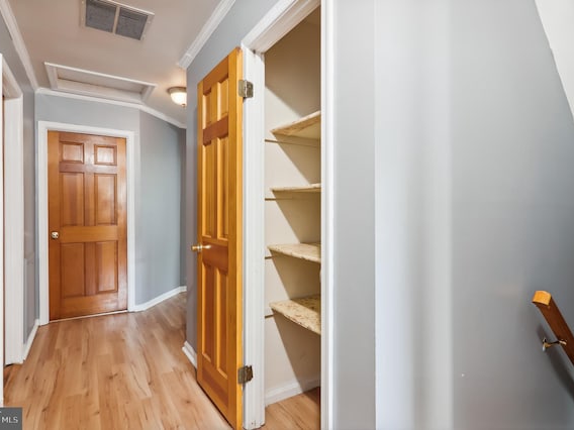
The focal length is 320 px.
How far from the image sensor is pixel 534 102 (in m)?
1.40

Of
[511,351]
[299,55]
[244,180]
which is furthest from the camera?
[299,55]

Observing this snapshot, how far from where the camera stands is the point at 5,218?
7.93ft

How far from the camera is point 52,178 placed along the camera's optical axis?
3.28 metres

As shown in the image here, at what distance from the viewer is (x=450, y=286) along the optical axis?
1150 mm

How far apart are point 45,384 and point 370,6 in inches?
116

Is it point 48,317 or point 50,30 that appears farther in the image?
point 48,317

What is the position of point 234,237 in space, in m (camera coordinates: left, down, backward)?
(0.29, 0.12, -1.71)

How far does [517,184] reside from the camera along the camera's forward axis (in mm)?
1335

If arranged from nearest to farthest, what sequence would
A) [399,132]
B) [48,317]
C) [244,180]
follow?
[399,132], [244,180], [48,317]

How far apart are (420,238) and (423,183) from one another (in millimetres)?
191

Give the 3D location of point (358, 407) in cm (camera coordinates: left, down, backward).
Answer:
(-24, 66, -109)

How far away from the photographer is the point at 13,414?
171 centimetres

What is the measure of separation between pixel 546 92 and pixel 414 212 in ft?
3.22

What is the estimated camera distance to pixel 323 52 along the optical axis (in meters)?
1.22

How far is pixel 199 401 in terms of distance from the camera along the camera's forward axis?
2.01 meters

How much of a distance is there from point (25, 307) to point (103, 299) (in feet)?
3.13

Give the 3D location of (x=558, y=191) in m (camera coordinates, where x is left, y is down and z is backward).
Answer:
(-1.28, -0.11, -1.53)

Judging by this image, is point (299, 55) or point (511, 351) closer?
point (511, 351)

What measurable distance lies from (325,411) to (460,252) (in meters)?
0.78

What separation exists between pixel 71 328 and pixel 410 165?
3.62 metres

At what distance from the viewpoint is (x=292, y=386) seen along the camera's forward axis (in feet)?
6.91

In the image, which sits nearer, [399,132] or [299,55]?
[399,132]
